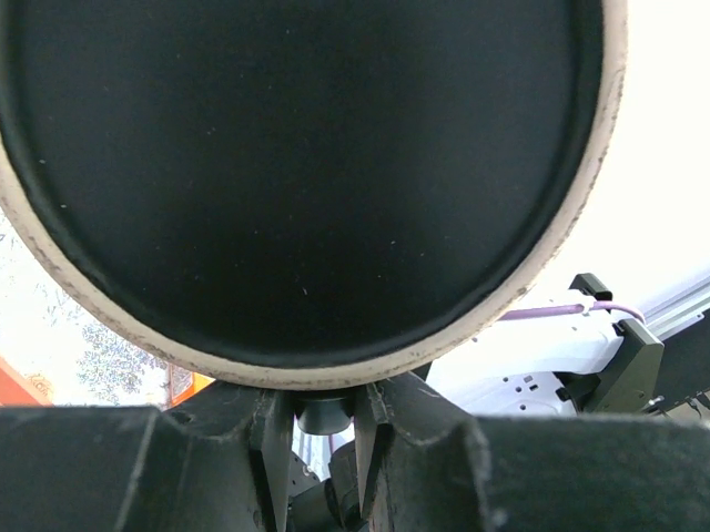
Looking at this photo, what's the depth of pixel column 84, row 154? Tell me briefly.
Looks like 8.3 centimetres.
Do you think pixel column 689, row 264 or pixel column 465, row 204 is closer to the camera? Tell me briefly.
It's pixel column 465, row 204.
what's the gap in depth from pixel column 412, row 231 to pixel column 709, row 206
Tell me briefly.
About 67.9 centimetres.
